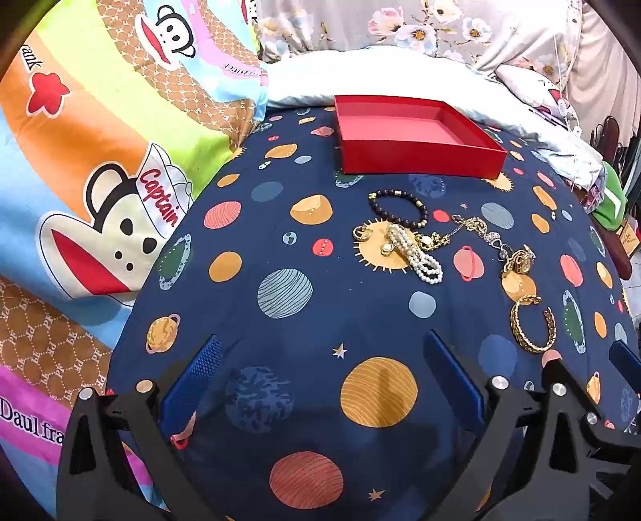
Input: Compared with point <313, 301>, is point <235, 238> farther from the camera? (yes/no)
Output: yes
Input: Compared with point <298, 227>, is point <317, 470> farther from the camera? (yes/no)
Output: no
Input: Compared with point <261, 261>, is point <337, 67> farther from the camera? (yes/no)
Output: yes
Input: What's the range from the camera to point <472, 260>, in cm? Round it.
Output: 21 centimetres
